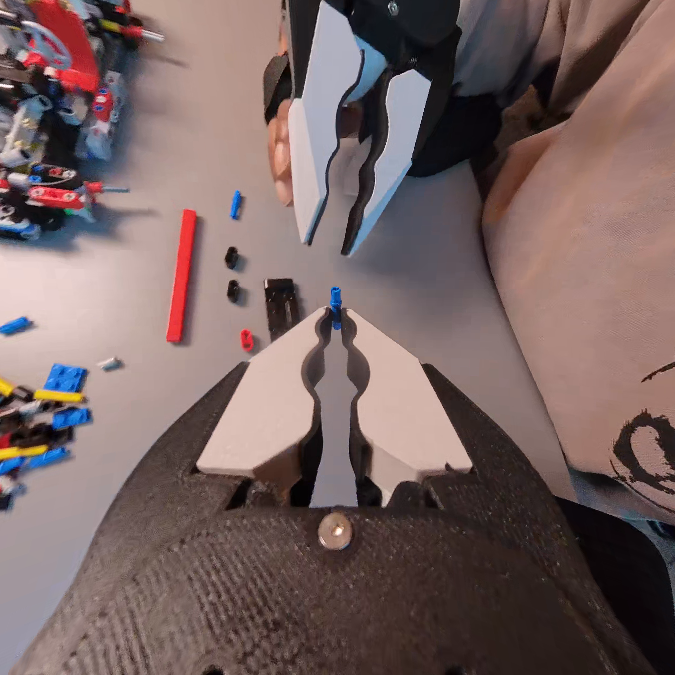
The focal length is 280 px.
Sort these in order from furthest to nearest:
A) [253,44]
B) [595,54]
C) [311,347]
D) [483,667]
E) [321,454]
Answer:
[253,44] → [595,54] → [321,454] → [311,347] → [483,667]

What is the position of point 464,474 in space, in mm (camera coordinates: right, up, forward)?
(29, -31, 64)

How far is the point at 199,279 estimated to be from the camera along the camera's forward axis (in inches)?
8.31

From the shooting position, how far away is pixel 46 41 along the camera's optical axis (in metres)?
0.170

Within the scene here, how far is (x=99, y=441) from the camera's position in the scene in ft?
0.565

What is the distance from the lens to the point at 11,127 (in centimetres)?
17.2

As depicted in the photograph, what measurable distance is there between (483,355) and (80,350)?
30.9 centimetres

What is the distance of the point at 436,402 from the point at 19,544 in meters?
0.231

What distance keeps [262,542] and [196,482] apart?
0.022 meters

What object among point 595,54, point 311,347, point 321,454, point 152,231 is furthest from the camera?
point 595,54

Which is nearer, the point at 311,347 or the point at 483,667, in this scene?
the point at 483,667

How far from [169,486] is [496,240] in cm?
30.7

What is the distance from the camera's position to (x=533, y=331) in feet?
0.813

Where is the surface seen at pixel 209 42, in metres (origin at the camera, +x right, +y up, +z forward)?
(-0.120, 0.276, 0.265)

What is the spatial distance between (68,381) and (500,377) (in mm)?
324

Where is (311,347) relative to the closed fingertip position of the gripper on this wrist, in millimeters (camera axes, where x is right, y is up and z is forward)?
(-10, -18, -50)

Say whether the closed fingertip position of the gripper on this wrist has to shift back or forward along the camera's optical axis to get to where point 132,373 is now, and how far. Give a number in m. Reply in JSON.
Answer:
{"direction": "forward", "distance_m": 0.033}

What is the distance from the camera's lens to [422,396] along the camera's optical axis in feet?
0.274

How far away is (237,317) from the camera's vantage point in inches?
8.34

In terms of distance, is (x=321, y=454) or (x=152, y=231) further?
(x=152, y=231)

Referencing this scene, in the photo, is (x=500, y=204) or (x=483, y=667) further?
(x=500, y=204)

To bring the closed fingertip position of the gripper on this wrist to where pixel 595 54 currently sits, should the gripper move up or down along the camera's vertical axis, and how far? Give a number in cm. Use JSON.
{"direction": "up", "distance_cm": 21.8}

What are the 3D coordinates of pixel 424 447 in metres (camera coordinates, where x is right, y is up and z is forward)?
(0.021, -0.027, 0.069)

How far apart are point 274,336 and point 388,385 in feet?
0.453

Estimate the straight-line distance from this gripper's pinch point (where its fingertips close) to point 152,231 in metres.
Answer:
0.163

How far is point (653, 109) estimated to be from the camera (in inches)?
6.76

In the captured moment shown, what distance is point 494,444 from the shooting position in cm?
7.0
